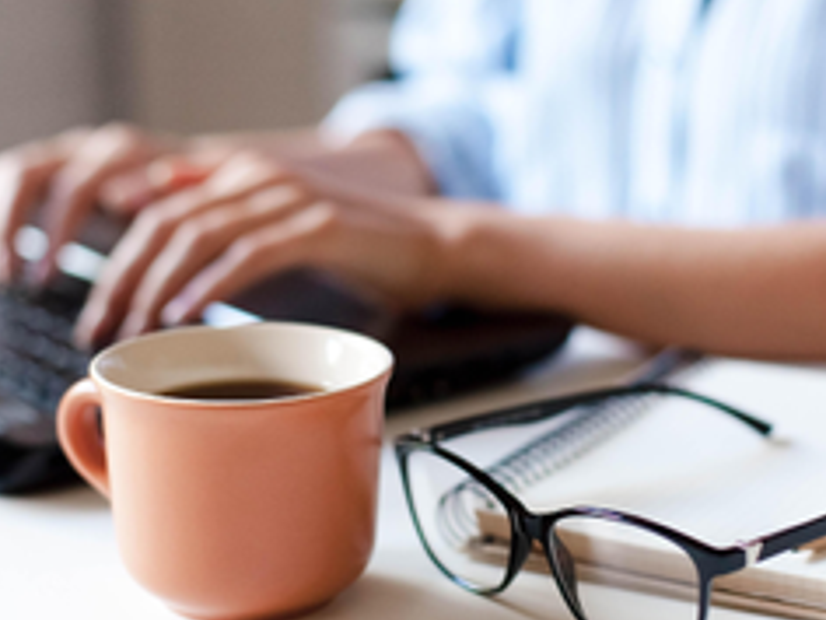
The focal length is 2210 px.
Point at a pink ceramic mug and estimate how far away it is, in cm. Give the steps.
Position in the image: (236, 464)
Edge pixels: (61, 408), (372, 509)
Size in the image = √((372 - 61)² + (509 - 408)²) = 327 px
True size ≈ 9.3 cm
Distance from the camera = focal length · true size / size in the image = 2210 · 9.3 / 327 = 62.9 cm
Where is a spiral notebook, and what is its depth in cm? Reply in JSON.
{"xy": [789, 481], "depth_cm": 70.5}
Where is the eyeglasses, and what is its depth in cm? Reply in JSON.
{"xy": [593, 537], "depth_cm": 66.0}
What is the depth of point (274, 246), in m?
0.850
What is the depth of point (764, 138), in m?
1.062
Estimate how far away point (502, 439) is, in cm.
73.9
